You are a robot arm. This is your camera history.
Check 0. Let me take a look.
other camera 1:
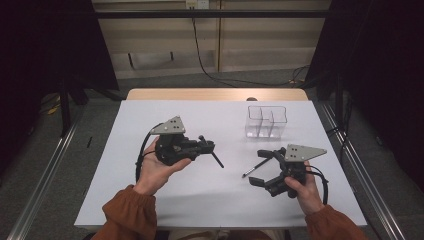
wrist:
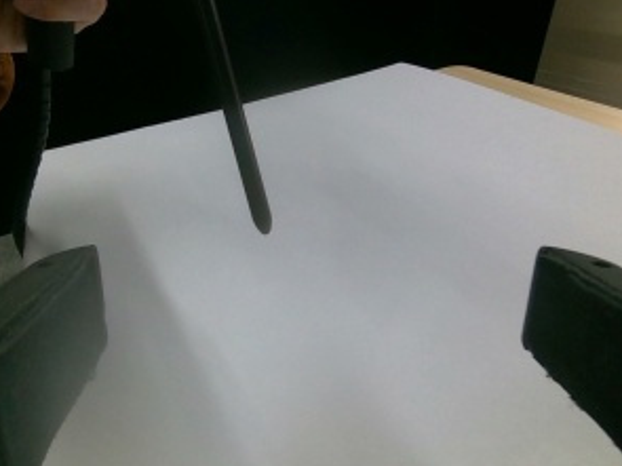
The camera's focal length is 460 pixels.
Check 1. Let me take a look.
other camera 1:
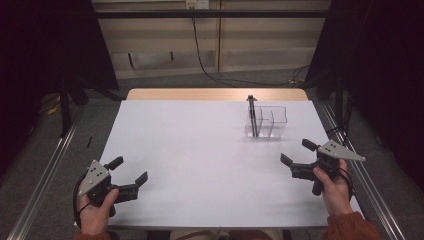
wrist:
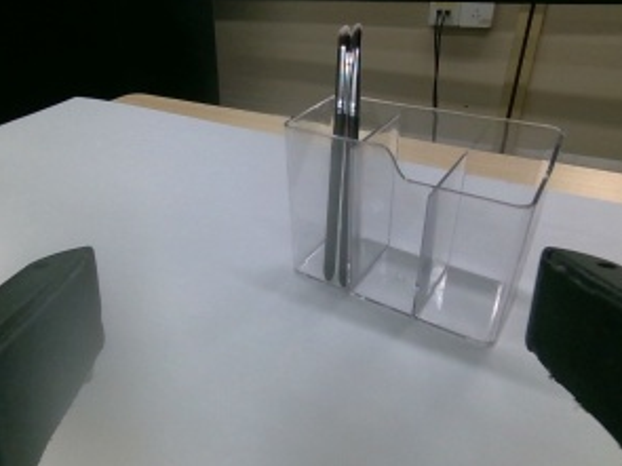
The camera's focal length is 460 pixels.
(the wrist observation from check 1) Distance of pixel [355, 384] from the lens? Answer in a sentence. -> Pixel [355, 384] has a depth from the camera of 22.7 cm.
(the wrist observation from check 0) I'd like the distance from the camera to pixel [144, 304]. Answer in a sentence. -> Pixel [144, 304] appears at a camera distance of 28.0 cm.
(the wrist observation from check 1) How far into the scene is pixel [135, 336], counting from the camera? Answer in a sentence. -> The scene depth at pixel [135, 336] is 25.5 cm.
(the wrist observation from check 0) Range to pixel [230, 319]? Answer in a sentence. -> Measured from the camera, pixel [230, 319] is 26.5 cm away.
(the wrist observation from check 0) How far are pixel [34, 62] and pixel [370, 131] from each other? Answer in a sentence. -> The distance of pixel [34, 62] from pixel [370, 131] is about 31.3 cm.
